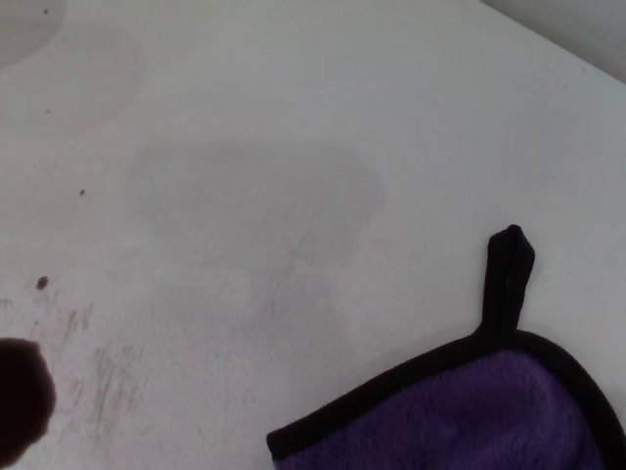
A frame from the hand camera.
pixel (265, 348) z-depth (centimetres): 23.3
range to pixel (74, 277) (centimetres): 24.3
pixel (139, 24) depth from viewpoint (centimetres): 31.7
point-to-point distance pixel (265, 348)–pixel (596, 20) (centimetres): 25.5
viewer distance to pixel (317, 22) (centimetres): 32.8
depth to pixel (596, 20) (centimetres): 32.7
pixel (415, 261) camera distance (centimetres): 25.8
